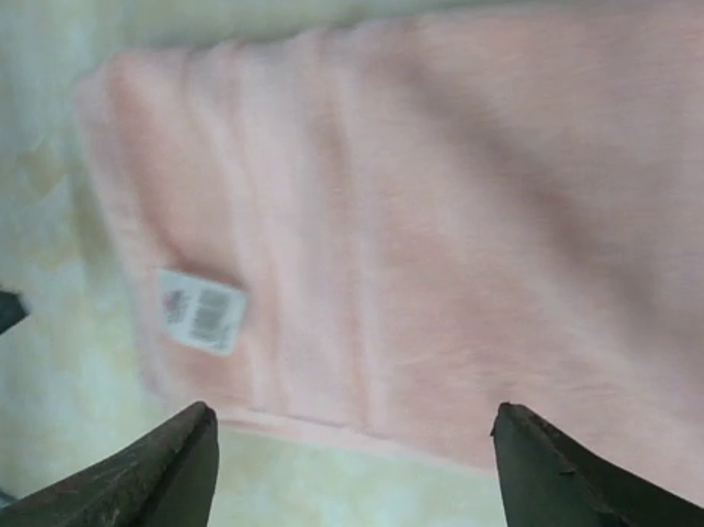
Depth-wise, along the approach, the bright pink soft cloth @ <636, 212> lies in front of the fingers by 9 cm.
Measured left/right from the fingertips, the bright pink soft cloth @ <636, 212> sits 9 cm right.
To bring the tool in line with the small white label @ <204, 305>, nudge it left.
The distance from the camera to the small white label @ <204, 305> is 30 cm.
